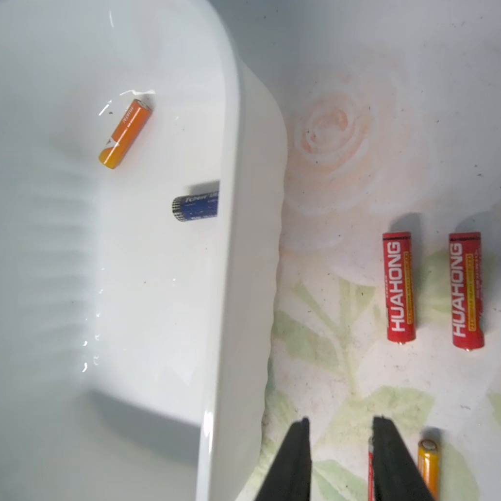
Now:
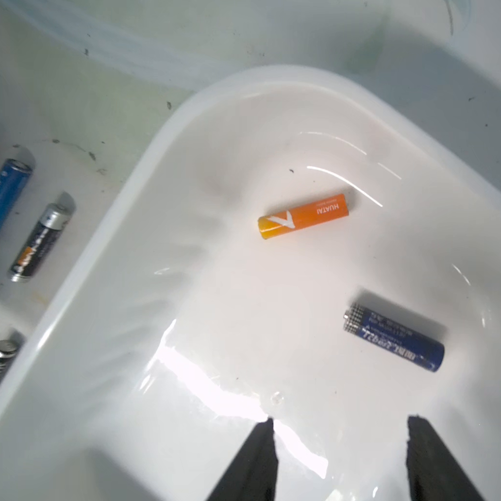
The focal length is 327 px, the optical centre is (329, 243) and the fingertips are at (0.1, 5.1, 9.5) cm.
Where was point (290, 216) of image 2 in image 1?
[114, 138]
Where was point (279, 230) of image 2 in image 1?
[114, 153]
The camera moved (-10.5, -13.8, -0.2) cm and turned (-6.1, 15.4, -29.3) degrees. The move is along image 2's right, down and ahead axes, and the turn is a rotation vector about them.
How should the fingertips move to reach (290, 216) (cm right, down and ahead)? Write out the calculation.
Match in image 1: (114, 138)
Lens distortion: small
Without the rotation = (114, 138) rotated by (6.1, -15.4, 29.3) degrees = (64, -79)
Shift in y = -79 - 216 = -295 px
Pixels from centre = -79 - 243 = -322 px
Depth = (focal length * move down - pixels from centre * move ahead) / shift = (327 * (-13.8) - (-322) * (-0.2)) / (-295) = (-4512.6 - 64.4) / (-295) = -4577 / (-295) = 15.5 cm
Right of the camera = (x - centre x) * depth / focal length = (290 - 329) * 15.5 / 327 = -1.8 cm
Down from the camera = (y - centre y) * depth / focal length = (216 - 243) * 15.5 / 327 = -1.3 cm
From the fingertips = (right, down, depth) - fingertips = (-1.8, -1.3, 15.5) - (0.1, 5.1, 9.5) = (-1.9, -6.4, 6.0) cm
Would closing now pinch that exact spot? no
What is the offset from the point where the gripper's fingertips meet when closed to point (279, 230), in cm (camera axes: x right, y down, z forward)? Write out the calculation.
Match in image 1: (114, 153)
Lens distortion: small
Without the rotation = (114, 153) rotated by (6.1, -15.4, 29.3) degrees = (55, -62)
Shift in y = -62 - 230 = -292 px
Pixels from centre = -62 - 243 = -305 px
Depth = (focal length * move down - pixels from centre * move ahead) / shift = (327 * (-13.8) - (-305) * (-0.2)) / (-292) = (-4512.6 - 61) / (-292) = -4573.6 / (-292) = 15.7 cm
Right of the camera = (x - centre x) * depth / focal length = (279 - 329) * 15.7 / 327 = -2.4 cm
Down from the camera = (y - centre y) * depth / focal length = (230 - 243) * 15.7 / 327 = -0.6 cm
From the fingertips = (right, down, depth) - fingertips = (-2.4, -0.6, 15.7) - (0.1, 5.1, 9.5) = (-2.5, -5.7, 6.2) cm
Would closing now pinch that exact spot? no
